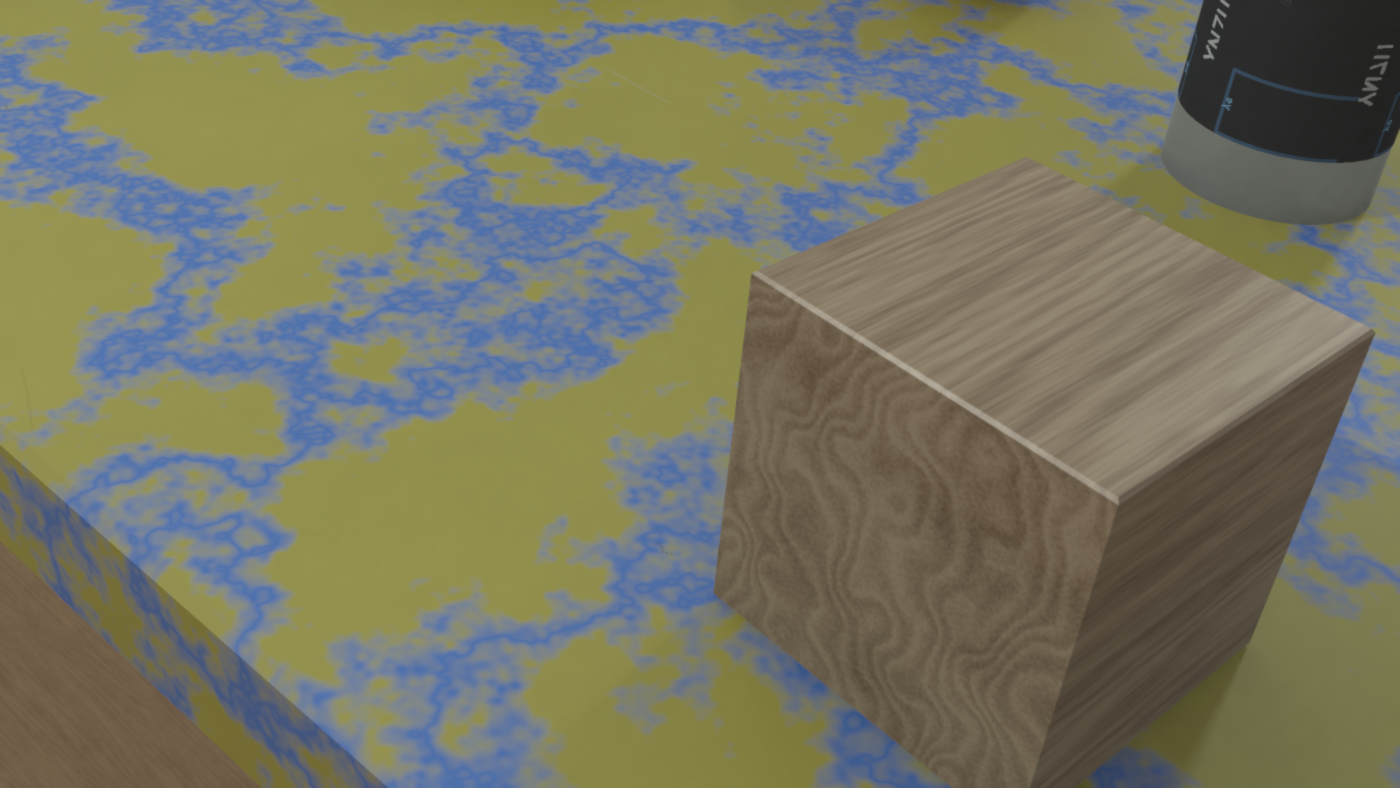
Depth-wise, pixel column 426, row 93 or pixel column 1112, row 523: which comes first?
Pixel column 1112, row 523
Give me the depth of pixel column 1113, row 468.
0.17 meters
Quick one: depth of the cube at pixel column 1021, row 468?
0.17 meters
